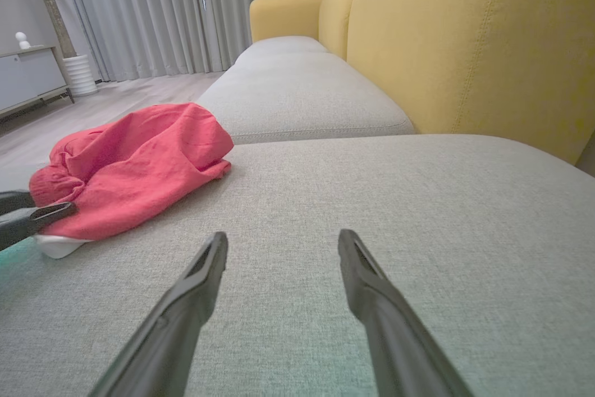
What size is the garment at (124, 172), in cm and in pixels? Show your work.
Actual size ≈ 19.3 cm
Opposite edges: (37, 206), (227, 133)
Apparent size = √((227 − 37)² + (206 − 133)²) = 204 px
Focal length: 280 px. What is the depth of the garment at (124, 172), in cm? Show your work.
Distance = focal length × actual size / apparent size = 280 × 19.3 / 204 = 26.5 cm
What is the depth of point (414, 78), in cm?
62.9
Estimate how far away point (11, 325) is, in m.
0.180
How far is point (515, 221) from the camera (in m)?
0.248
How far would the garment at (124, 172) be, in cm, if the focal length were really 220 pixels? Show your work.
Distance = focal length × actual size / apparent size = 220 × 19.3 / 204 = 20.8 cm
